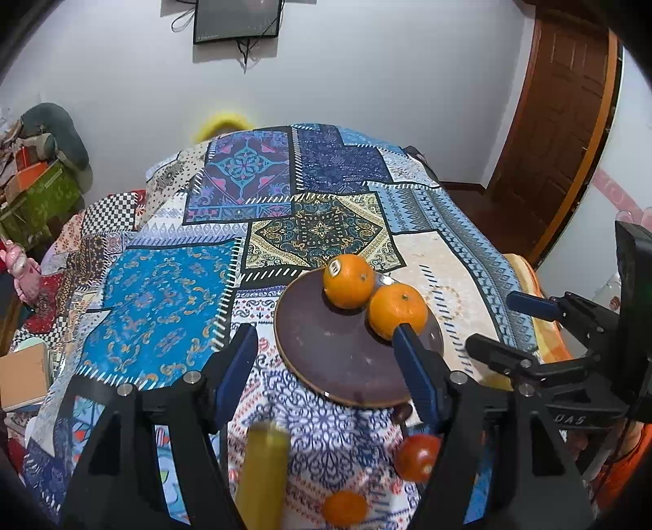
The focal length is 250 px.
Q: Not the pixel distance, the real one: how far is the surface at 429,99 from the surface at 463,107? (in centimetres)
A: Straight line: 33.3 centimetres.
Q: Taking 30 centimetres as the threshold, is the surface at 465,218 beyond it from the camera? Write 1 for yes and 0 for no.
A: 1
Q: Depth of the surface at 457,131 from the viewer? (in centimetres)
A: Around 150.6 centimetres.
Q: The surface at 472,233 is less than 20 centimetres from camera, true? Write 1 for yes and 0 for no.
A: 0
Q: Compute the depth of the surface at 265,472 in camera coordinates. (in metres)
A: About 0.136 metres from the camera.
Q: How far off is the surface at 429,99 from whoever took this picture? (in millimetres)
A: About 1279 millimetres.
